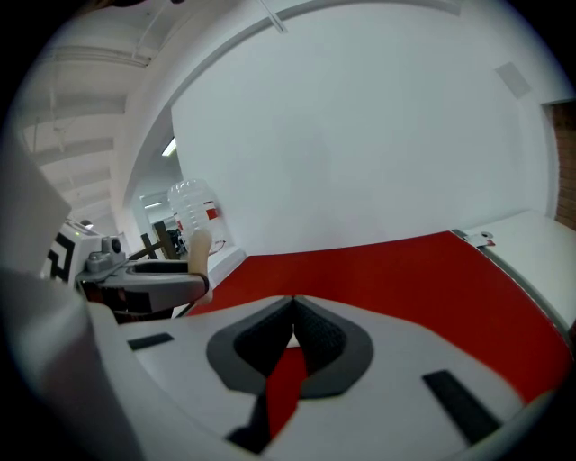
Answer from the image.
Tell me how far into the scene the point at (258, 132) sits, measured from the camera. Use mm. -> 578 mm.
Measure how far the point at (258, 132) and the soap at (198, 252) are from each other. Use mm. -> 668 mm.
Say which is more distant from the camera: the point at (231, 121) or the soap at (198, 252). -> The point at (231, 121).
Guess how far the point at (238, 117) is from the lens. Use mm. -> 573 mm.
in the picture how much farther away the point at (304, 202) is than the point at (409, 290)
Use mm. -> 331 mm.
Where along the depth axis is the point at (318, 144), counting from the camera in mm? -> 529 mm.
